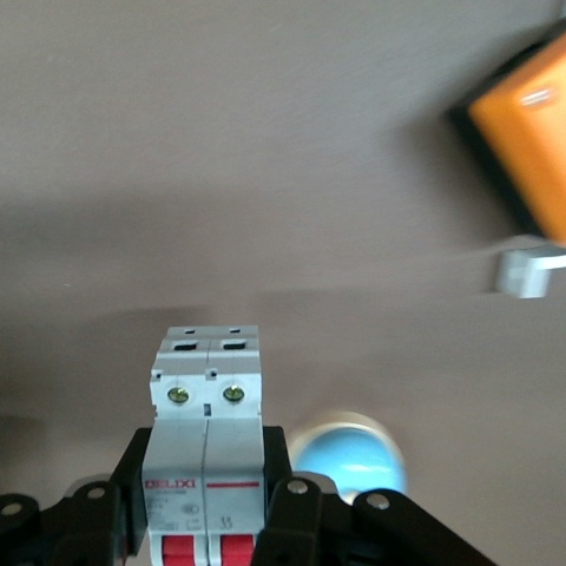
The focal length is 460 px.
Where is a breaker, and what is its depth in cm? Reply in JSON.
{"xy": [203, 476], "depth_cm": 12.9}
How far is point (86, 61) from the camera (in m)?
0.215
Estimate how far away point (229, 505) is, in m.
0.132
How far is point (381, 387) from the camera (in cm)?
25.5
